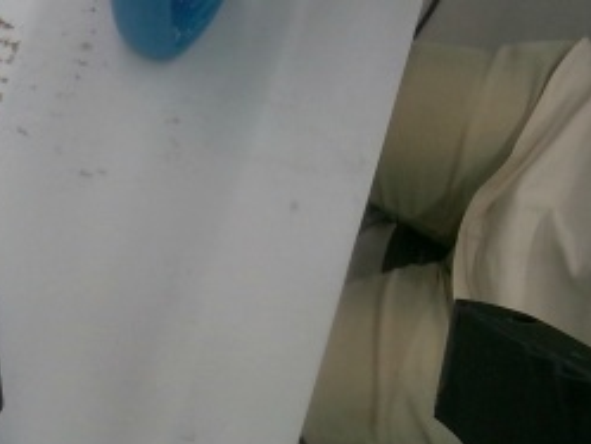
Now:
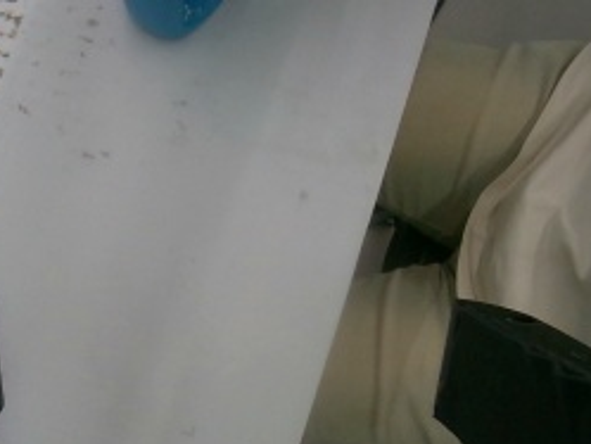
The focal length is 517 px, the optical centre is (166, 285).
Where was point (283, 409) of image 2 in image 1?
[280, 413]
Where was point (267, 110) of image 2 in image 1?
[256, 124]
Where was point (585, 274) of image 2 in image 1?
[577, 273]
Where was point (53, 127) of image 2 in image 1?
[51, 147]
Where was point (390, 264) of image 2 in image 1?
[389, 264]
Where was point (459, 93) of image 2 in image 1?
[450, 96]
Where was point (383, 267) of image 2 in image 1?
[382, 267]
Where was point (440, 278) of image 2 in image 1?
[437, 278]
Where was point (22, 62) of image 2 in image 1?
[20, 87]
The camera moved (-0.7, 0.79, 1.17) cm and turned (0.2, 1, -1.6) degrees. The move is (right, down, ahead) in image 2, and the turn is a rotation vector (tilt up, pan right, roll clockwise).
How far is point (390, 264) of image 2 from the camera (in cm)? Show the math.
Match in image 1: (389, 264)
Lens distortion: small
Corrected for the turn = (389, 264) rotated by (-0.2, -1, 1.6) degrees = (379, 272)
Shift in x = 379 - 390 = -11 px
Pixels from centre = 379 - 166 = 213 px
Depth = (focal length * move right - pixels from centre * move ahead) / shift = (517 * (-0.7) - 213 * 1.17) / (-11) = (-361.9 - 249.21) / (-11) = -611.11 / (-11) = 55.6 cm
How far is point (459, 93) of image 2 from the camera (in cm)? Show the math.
Match in image 1: (450, 96)
Lens distortion: small
Corrected for the turn = (450, 96) rotated by (-0.2, -1, 1.6) degrees = (443, 108)
Shift in x = 443 - 459 = -16 px
Pixels from centre = 443 - 166 = 277 px
Depth = (focal length * move right - pixels from centre * move ahead) / shift = (517 * (-0.7) - 277 * 1.17) / (-16) = (-361.9 - 324.09) / (-16) = -685.99 / (-16) = 42.9 cm
